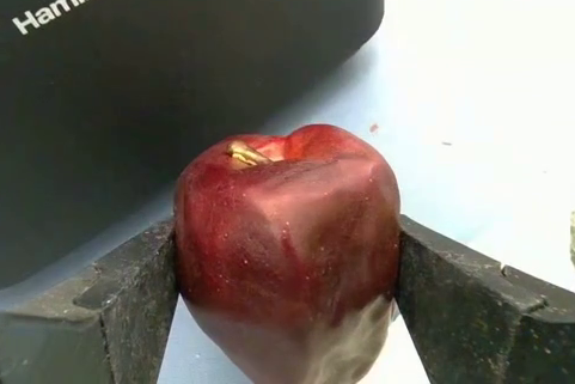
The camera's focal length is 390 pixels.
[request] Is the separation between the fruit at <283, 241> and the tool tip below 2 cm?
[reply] no
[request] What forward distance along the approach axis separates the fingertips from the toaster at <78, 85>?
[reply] ~3.0 cm
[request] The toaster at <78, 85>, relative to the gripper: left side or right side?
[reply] left
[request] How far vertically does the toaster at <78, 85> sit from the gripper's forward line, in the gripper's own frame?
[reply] 3.9 cm up
